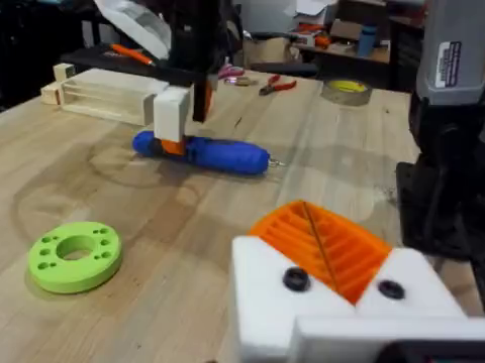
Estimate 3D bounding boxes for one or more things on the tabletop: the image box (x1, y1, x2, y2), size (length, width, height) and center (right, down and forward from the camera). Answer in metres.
lime green plastic ring: [28, 222, 121, 293]; [0.083, 0.082, 0.021]; [-0.165, 0.078, 0.357] m

